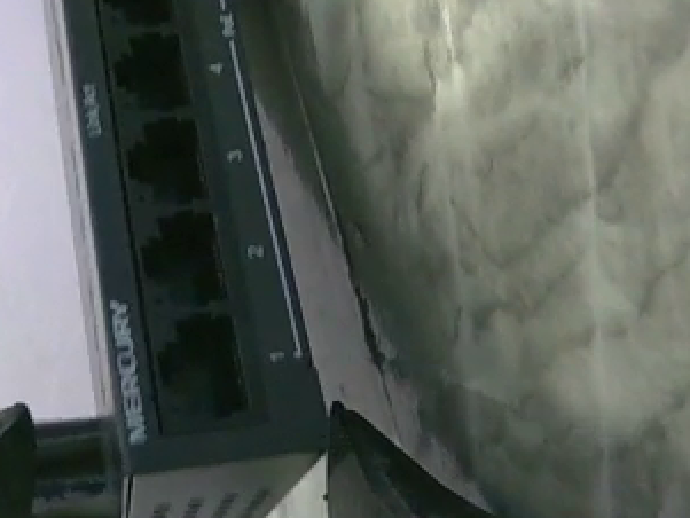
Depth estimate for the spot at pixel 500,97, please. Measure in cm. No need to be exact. 9
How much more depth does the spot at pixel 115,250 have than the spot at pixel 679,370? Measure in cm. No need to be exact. 6
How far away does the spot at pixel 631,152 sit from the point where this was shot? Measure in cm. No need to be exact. 7
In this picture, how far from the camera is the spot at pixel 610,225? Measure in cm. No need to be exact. 8
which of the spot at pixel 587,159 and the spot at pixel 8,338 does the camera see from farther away spot at pixel 8,338
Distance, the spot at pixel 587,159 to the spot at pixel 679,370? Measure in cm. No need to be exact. 2
